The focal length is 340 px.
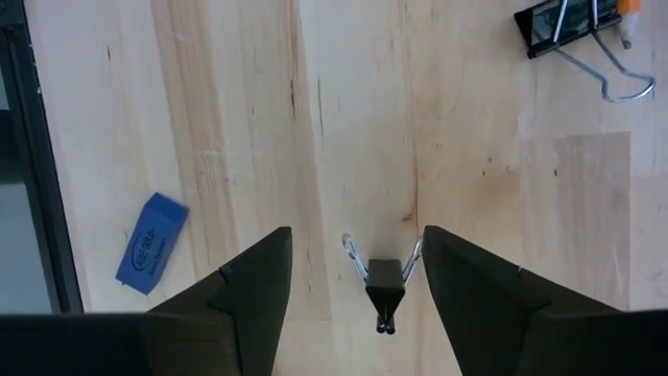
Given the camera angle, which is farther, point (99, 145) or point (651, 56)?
point (99, 145)

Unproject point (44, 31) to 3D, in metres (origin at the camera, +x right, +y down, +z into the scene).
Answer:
(-0.146, -0.078, 0.170)

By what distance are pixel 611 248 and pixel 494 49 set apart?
10.0cm

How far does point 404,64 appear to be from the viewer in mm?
148

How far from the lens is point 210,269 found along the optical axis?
0.17 meters

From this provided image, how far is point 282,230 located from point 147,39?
0.13 metres

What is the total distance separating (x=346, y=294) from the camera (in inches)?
6.55

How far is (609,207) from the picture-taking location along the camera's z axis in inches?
5.68

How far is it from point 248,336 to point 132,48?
0.16 metres

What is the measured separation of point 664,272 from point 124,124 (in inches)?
10.18

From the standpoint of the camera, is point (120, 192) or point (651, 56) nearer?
point (651, 56)

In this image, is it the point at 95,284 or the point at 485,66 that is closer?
the point at 485,66

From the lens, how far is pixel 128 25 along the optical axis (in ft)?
0.54

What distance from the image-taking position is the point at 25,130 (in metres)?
0.18

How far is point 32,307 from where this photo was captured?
19.4cm

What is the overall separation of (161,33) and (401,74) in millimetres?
116

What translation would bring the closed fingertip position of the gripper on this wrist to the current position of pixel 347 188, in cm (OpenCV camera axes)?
(-0.4, -1.8, 5.0)

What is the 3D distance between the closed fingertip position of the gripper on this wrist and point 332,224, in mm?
54

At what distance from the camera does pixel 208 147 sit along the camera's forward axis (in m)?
0.17

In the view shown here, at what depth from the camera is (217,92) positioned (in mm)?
162

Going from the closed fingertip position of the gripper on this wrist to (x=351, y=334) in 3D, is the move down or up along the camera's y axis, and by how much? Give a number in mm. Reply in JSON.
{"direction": "down", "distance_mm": 55}

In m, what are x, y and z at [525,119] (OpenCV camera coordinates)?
(0.083, -0.029, 0.144)

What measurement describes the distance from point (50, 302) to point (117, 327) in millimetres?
216

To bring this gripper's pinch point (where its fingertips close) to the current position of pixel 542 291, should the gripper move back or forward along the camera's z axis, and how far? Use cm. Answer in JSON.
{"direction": "back", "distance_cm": 4.3}

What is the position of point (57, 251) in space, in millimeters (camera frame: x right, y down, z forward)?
(-152, 36, 186)
